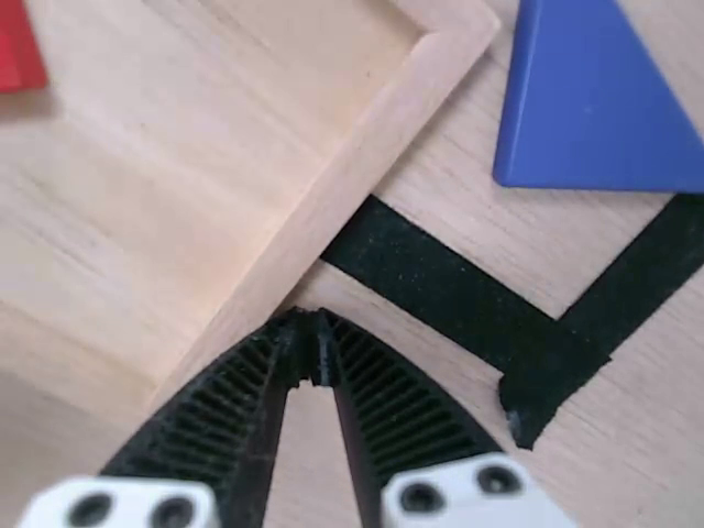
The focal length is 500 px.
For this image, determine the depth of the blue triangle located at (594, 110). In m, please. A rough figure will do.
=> 0.09 m
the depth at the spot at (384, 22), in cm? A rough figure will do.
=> 10 cm
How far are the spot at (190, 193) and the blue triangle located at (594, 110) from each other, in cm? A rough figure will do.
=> 8 cm
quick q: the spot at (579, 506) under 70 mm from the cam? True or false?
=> false
